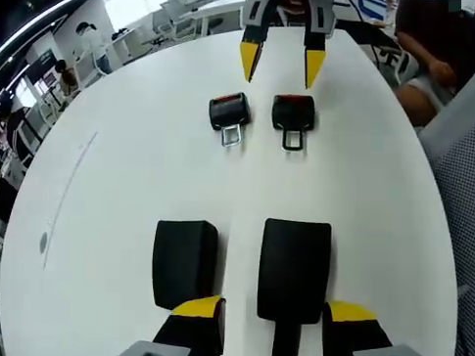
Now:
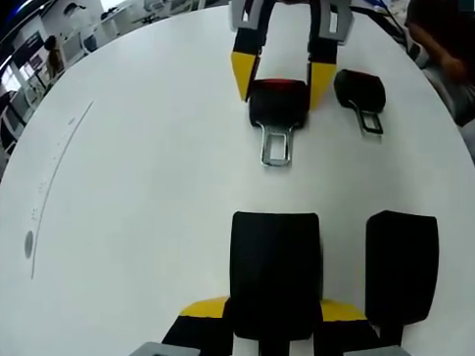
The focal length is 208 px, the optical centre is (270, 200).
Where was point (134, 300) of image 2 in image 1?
[110, 278]
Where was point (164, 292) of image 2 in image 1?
[128, 273]
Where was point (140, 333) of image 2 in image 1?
[111, 302]
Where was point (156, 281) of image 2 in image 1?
[124, 265]
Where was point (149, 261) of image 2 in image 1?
[122, 252]
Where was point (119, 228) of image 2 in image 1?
[107, 229]
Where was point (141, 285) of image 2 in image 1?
[115, 268]
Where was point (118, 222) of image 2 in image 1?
[106, 225]
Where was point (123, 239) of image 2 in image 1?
[109, 236]
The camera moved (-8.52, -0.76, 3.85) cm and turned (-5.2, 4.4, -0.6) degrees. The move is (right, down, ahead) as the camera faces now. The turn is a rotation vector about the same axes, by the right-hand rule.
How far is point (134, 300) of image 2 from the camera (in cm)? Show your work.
Same point in image 1: (110, 278)
Lens distortion: too large to triangulate
Depth by eye ≈ 12.2 cm
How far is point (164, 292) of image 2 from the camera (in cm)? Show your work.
Same point in image 1: (128, 273)
Lens distortion: too large to triangulate
Depth by eye ≈ 12.6 cm
